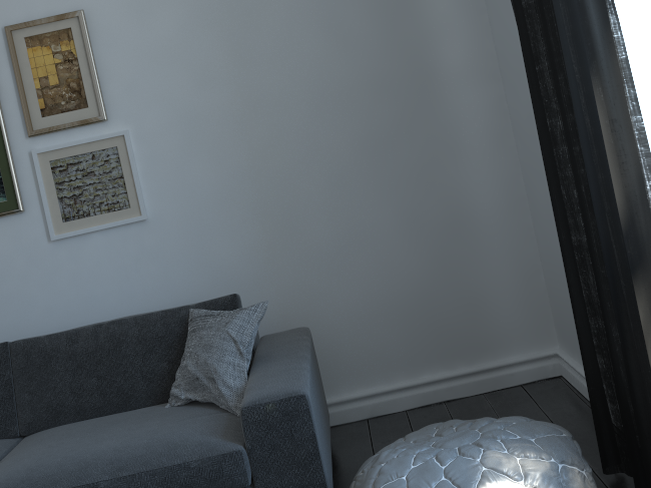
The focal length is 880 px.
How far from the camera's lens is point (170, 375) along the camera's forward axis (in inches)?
139

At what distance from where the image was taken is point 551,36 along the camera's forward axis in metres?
2.47

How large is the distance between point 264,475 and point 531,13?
165cm

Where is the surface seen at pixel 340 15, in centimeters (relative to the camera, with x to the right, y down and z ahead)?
(6, -101, 382)

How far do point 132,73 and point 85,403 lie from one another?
1.40 meters

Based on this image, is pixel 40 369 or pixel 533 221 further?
pixel 533 221

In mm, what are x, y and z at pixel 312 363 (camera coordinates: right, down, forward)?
(-48, 451, 3441)

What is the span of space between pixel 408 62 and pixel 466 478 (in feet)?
6.89

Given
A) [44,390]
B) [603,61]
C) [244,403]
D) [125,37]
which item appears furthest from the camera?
[125,37]

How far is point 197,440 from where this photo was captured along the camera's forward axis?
292cm

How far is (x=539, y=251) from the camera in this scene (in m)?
3.94

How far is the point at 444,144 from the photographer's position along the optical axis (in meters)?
3.89

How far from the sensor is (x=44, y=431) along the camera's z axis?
3.53 metres

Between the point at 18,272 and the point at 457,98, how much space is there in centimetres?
209

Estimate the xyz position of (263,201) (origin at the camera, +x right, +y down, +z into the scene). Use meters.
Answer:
(-0.27, -0.19, 3.91)

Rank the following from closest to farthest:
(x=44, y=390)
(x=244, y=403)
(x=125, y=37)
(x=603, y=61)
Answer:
(x=603, y=61), (x=244, y=403), (x=44, y=390), (x=125, y=37)

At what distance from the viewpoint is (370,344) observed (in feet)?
13.1

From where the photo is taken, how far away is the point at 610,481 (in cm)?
287

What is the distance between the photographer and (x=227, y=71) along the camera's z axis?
12.6 feet

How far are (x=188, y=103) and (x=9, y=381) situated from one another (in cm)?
136

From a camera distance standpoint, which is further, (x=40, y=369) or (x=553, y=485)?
(x=40, y=369)

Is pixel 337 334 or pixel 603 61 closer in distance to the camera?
pixel 603 61

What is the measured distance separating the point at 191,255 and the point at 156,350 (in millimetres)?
542
